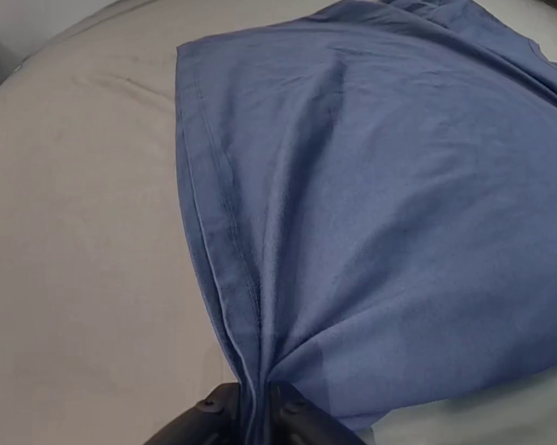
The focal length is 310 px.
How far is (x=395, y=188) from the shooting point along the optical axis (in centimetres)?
17.4

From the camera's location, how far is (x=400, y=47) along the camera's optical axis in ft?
0.955

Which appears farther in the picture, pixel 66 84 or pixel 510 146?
pixel 66 84

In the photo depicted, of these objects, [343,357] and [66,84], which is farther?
[66,84]

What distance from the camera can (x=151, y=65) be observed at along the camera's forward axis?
1.178 ft

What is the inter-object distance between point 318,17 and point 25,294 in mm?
451

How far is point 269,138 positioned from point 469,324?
0.170 metres

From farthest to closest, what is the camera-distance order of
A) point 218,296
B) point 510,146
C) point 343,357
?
point 510,146, point 218,296, point 343,357

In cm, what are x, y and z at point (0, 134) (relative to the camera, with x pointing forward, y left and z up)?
(36.4, 46.6, 16.8)

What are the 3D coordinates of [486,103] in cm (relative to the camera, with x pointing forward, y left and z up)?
(22.2, -18.6, 11.0)

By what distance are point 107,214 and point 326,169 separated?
15.4cm

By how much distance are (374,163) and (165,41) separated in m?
0.421

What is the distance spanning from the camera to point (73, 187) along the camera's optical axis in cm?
22.2

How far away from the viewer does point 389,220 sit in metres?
0.159

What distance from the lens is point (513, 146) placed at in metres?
0.189

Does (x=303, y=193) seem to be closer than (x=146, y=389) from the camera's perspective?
No

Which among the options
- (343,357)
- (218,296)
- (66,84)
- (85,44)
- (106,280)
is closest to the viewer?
(343,357)

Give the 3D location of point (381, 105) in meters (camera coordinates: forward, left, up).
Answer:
(0.227, -0.083, 0.095)

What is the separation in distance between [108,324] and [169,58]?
356 millimetres

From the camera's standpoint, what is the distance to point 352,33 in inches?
12.74

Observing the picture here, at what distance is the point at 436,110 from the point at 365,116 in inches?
2.49

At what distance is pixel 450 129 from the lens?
205mm

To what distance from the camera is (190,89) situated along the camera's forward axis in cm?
27.8
